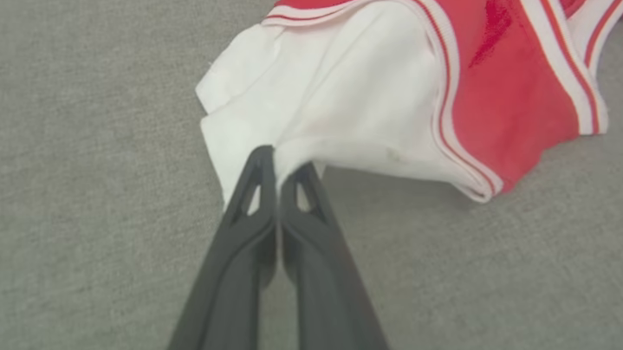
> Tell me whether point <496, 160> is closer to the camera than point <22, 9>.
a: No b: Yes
b: Yes
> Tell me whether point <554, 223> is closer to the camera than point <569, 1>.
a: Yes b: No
a: Yes
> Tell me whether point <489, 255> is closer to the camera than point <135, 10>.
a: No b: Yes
b: Yes
